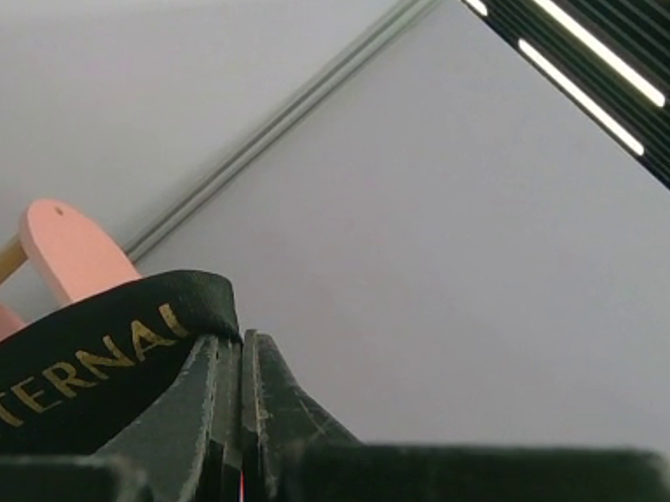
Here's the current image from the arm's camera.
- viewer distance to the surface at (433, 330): 95.5 cm.
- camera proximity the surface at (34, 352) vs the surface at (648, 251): The surface at (34, 352).
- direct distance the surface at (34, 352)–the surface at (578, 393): 82.9 cm.
